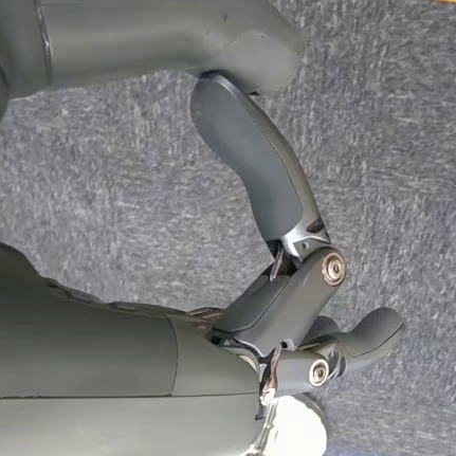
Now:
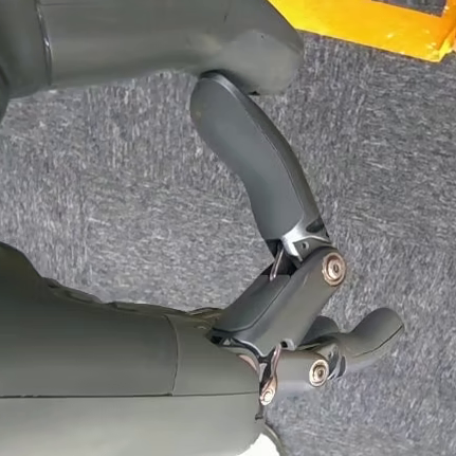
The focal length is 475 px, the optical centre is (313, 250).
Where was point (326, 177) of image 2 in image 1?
[352, 137]
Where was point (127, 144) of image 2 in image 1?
[149, 123]
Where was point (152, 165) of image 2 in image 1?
[176, 142]
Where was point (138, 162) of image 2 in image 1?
[161, 140]
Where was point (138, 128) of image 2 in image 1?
[158, 105]
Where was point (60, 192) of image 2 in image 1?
[88, 178]
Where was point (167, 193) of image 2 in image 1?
[193, 169]
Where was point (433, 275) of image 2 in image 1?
out of view
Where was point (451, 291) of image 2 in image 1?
out of view
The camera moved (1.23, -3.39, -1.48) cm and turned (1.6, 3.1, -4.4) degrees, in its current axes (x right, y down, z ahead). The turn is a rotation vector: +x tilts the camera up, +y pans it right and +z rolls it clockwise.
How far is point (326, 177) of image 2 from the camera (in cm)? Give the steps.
In image 1: (352, 137)
Lens distortion: small
Corrected for the turn = (352, 137) rotated by (-1.6, -3.1, 4.4) degrees = (334, 154)
Disparity in y = 154 - 177 = -23 px
Pixels from centre = 154 - 250 = -96 px
Depth = (focal length * move down - pixels from centre * move ahead) / disparity = (475 * (-3.39) - (-96) * (-1.48)) / (-23) = (-1610.25 - 142.08) / (-23) = -1752.33 / (-23) = 76.2 cm
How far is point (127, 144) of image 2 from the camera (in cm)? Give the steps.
In image 1: (149, 123)
Lens distortion: small
Corrected for the turn = (149, 123) rotated by (-1.6, -3.1, 4.4) degrees = (131, 121)
Disparity in y = 121 - 144 = -23 px
Pixels from centre = 121 - 250 = -129 px
Depth = (focal length * move down - pixels from centre * move ahead) / disparity = (475 * (-3.39) - (-129) * (-1.48)) / (-23) = (-1610.25 - 190.92) / (-23) = -1801.17 / (-23) = 78.3 cm
